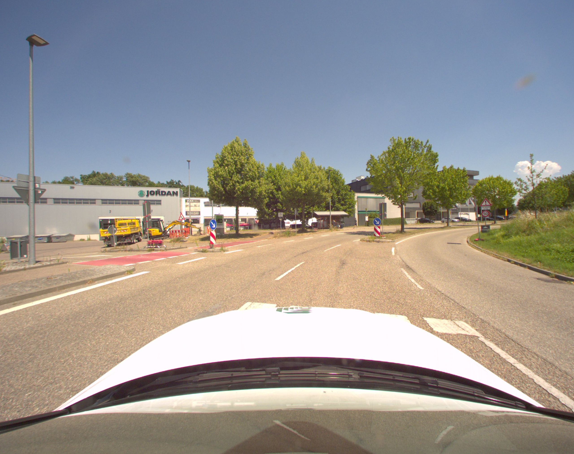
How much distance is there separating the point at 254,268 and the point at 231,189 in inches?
574

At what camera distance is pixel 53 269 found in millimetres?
7567

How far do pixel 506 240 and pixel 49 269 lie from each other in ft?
68.0

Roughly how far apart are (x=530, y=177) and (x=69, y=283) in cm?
2081

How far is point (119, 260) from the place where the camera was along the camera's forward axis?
9.50 metres

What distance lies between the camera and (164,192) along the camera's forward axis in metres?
49.6

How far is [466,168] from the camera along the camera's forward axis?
1152 inches

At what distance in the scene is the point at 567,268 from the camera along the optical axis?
6.11 metres

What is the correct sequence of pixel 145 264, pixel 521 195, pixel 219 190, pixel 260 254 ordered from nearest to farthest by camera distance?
1. pixel 145 264
2. pixel 260 254
3. pixel 521 195
4. pixel 219 190

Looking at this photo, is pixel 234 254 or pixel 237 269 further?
pixel 234 254

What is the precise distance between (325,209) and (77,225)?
4937 centimetres

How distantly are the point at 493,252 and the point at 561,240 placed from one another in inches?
82.6

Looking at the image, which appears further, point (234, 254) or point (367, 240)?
point (367, 240)

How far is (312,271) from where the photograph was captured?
22.7ft

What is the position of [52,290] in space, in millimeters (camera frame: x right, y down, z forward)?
(-5289, 1423, 5042)

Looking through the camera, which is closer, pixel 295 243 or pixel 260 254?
pixel 260 254

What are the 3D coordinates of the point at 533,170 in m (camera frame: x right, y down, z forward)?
(13.93, -3.11, 11.95)

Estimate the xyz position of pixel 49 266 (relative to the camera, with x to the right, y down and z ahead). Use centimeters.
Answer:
(-875, 142, 821)

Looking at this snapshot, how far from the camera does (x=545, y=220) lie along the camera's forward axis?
37.8 feet

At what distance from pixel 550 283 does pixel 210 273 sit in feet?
30.3

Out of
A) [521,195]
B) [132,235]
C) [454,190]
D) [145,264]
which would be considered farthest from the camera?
[454,190]

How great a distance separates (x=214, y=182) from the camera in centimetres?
1960

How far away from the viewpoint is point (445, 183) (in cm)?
3157
